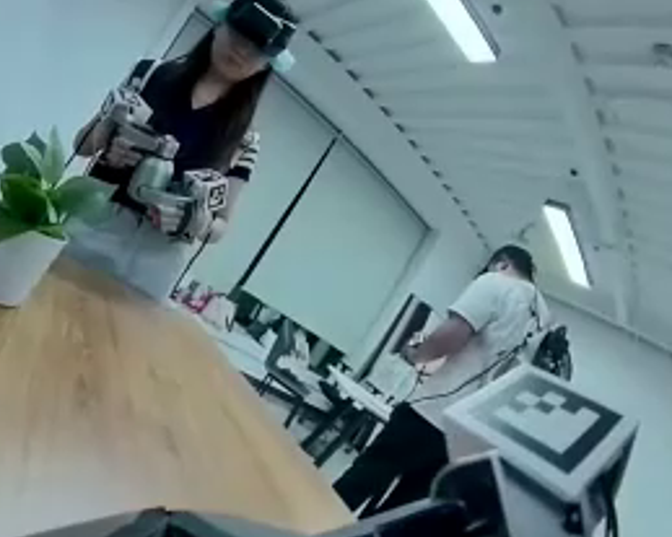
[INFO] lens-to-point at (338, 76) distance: 3.51 meters
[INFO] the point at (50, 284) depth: 0.47 meters
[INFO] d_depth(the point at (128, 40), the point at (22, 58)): 0.46 meters
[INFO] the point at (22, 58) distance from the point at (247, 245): 2.47 meters
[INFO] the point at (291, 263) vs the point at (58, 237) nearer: the point at (58, 237)
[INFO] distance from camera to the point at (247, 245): 3.66 meters
